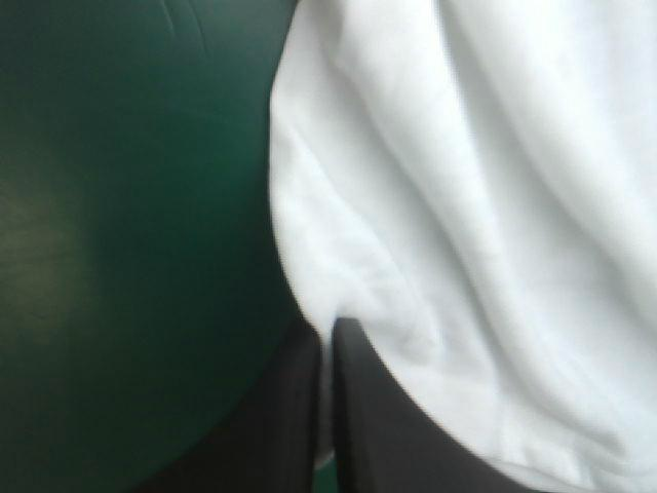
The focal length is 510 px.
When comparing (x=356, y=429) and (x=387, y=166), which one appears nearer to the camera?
(x=356, y=429)

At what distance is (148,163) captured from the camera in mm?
128

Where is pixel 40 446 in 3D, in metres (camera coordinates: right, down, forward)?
(-0.080, 0.064, 0.145)

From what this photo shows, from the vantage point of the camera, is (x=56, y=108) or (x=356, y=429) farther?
(x=56, y=108)

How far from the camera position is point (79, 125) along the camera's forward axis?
12.3 cm

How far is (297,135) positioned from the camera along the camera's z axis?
0.125m

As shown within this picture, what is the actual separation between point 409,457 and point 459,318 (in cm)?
7.9

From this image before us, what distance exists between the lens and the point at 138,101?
12.3cm

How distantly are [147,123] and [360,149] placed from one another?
5.3cm

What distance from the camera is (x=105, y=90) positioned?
4.78 inches

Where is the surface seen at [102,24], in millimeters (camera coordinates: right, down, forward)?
(-51, -45, 117)

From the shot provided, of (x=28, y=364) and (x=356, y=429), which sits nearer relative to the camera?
(x=356, y=429)

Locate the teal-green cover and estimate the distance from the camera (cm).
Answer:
[41,240], 12.9 cm

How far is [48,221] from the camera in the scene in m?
0.128

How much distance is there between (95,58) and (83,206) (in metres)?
0.036

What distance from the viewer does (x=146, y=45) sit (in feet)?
0.395

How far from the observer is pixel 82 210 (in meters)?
0.129

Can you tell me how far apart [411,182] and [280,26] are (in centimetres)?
5.0
